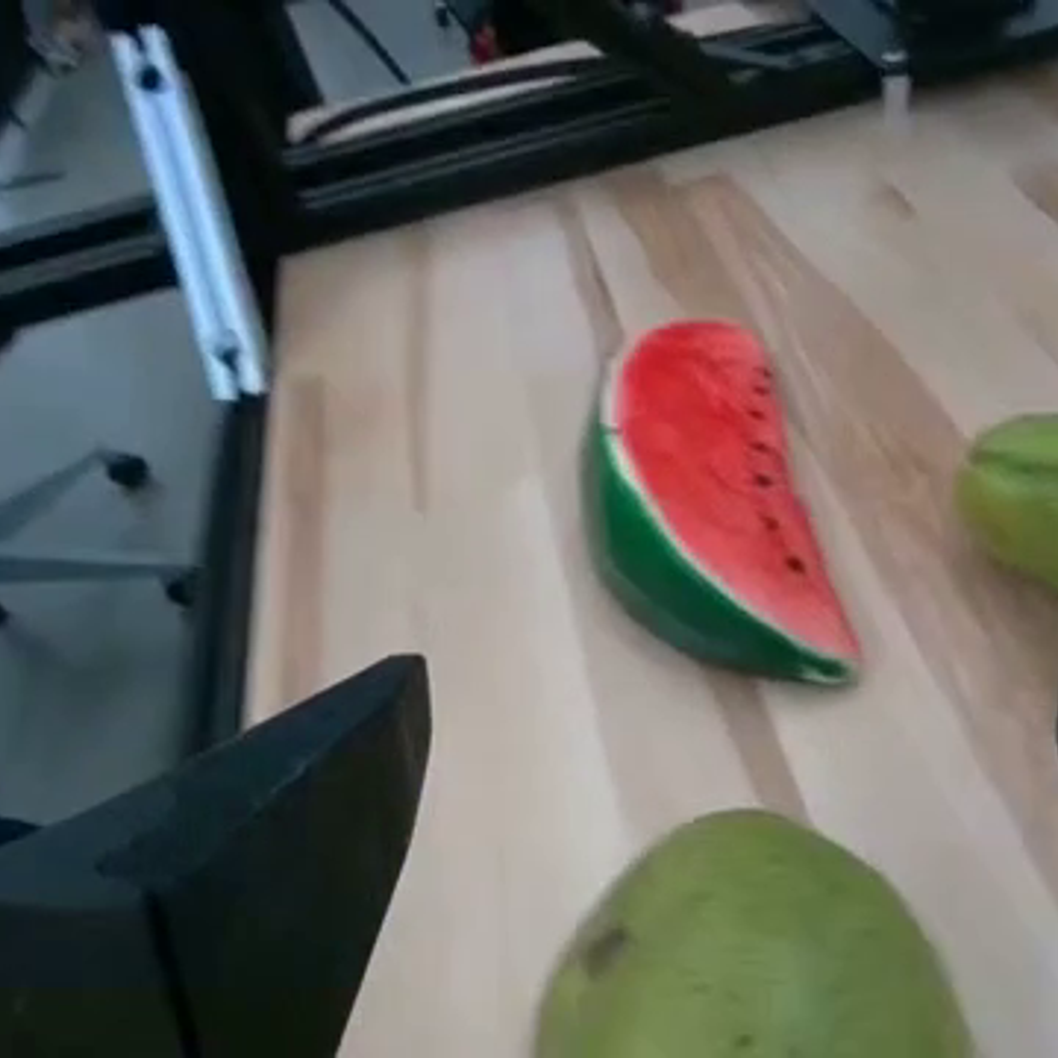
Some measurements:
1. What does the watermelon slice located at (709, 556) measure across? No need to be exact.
6 centimeters
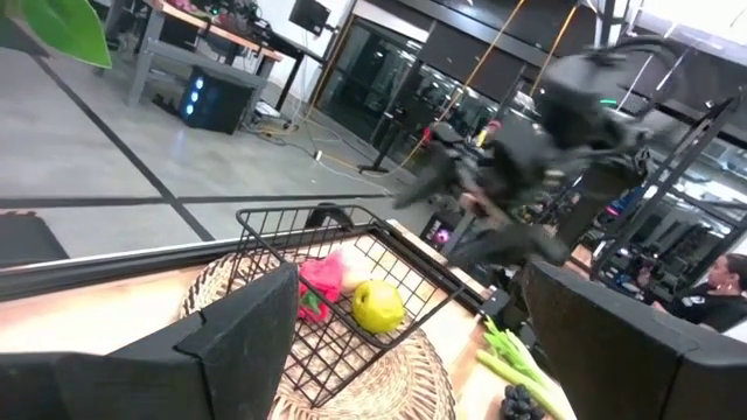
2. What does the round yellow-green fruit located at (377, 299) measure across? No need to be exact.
7 centimeters
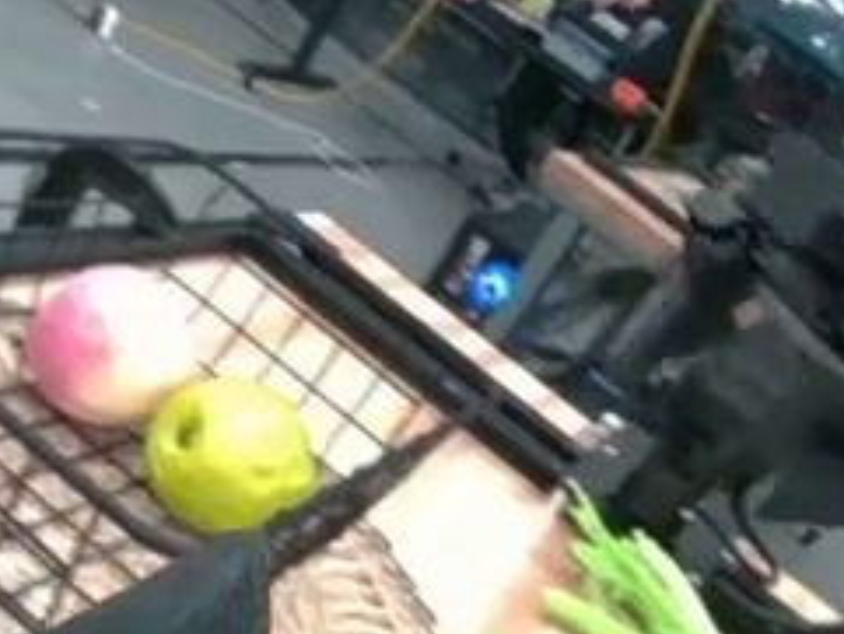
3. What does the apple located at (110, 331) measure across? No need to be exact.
8 centimeters
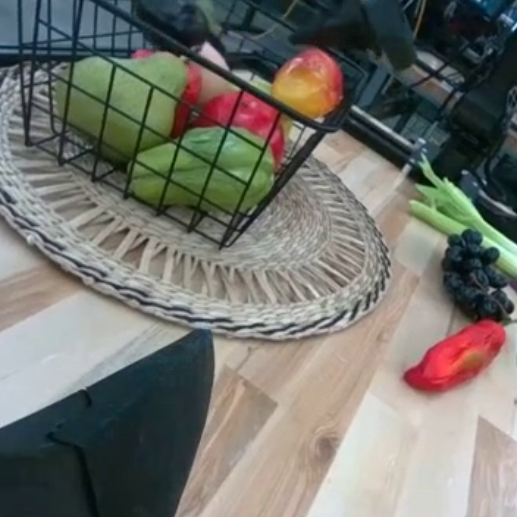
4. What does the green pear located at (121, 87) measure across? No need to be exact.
9 centimeters
